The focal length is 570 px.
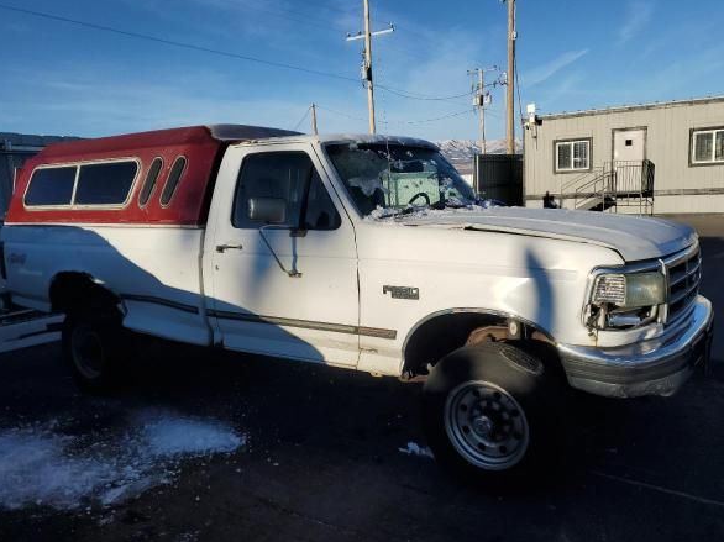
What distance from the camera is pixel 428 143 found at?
479 centimetres

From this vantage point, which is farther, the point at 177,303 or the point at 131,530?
the point at 177,303

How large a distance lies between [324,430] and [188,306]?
146 cm

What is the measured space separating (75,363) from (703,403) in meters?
5.49

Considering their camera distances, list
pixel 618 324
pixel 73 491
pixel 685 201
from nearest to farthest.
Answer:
pixel 618 324
pixel 73 491
pixel 685 201

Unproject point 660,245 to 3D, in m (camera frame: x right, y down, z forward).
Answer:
(1.69, -0.15, 3.18)

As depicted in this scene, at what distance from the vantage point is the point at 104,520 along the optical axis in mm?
3231

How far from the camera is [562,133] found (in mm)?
21808

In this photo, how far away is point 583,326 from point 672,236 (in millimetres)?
1039

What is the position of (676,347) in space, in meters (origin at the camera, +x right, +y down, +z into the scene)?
(1.74, 0.42, 3.12)

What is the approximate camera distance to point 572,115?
70.4 feet

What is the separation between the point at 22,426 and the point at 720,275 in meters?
9.80

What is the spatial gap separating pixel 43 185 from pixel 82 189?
67 centimetres

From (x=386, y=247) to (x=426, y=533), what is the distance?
64.1 inches

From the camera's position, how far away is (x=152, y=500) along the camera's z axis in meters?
3.43

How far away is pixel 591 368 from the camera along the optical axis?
9.54ft

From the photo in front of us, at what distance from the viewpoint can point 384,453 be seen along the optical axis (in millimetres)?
3902

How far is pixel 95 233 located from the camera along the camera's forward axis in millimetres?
5095

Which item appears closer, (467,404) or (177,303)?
(467,404)

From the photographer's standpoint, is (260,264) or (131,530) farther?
(260,264)

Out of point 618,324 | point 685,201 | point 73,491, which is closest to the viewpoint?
point 618,324

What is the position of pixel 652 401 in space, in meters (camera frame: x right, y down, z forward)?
(2.35, 1.06, 4.55)

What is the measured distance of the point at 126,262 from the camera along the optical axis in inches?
192
